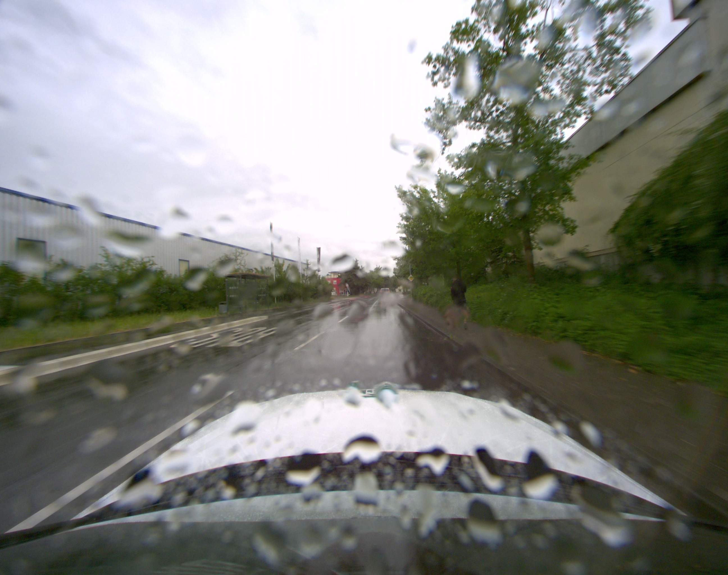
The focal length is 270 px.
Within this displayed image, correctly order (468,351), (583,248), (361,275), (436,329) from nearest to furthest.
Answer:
(468,351) → (436,329) → (583,248) → (361,275)

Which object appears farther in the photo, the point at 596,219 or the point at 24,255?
the point at 24,255

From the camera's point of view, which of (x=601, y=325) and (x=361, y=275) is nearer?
(x=601, y=325)

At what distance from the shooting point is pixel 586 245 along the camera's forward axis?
10.1 m

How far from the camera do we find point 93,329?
965cm

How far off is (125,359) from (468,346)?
8744 mm

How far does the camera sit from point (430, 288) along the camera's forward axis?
23.7 meters

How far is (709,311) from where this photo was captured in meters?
4.72

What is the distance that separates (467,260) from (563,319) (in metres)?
11.4

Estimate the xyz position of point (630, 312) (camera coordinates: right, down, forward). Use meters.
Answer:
(5.32, 0.54, 5.55)

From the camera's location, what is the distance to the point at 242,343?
810cm

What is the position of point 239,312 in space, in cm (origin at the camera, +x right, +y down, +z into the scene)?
(-869, 180, 1826)

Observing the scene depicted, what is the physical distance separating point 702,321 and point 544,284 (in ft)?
20.5

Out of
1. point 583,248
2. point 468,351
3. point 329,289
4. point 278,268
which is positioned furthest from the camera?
point 329,289

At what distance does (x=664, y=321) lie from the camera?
182 inches

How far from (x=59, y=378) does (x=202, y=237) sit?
18.5m

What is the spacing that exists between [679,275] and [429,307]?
13.4m

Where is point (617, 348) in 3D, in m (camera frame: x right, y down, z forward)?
(4.20, 1.04, 4.61)

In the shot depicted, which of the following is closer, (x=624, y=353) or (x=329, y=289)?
(x=624, y=353)

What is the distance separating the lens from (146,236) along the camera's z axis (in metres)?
17.5

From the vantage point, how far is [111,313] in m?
12.4

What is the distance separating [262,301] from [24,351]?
53.9 feet

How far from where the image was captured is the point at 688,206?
3.77 m
